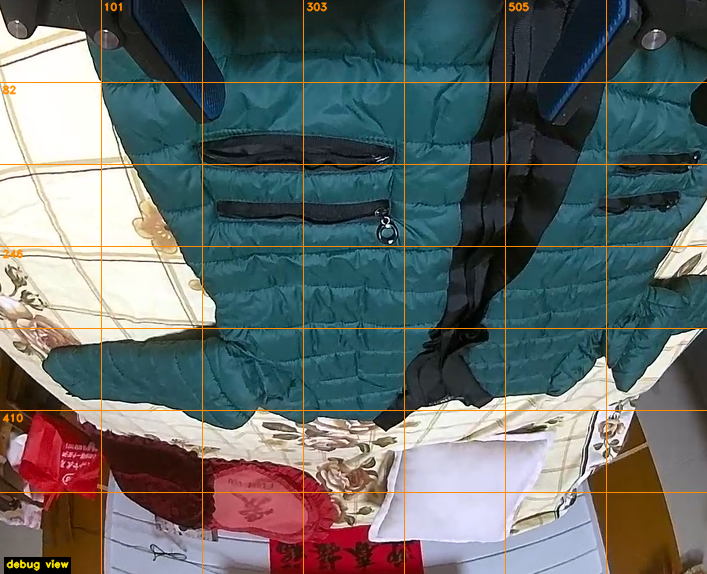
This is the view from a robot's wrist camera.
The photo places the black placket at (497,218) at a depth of 0.238 m.
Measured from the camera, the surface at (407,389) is 0.432 m away.
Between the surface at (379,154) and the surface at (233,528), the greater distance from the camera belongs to the surface at (233,528).
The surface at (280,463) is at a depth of 1.027 m.
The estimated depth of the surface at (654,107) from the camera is 0.149 m.
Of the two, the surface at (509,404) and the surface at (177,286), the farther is the surface at (509,404).
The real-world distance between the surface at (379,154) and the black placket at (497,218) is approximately 0.098 m.
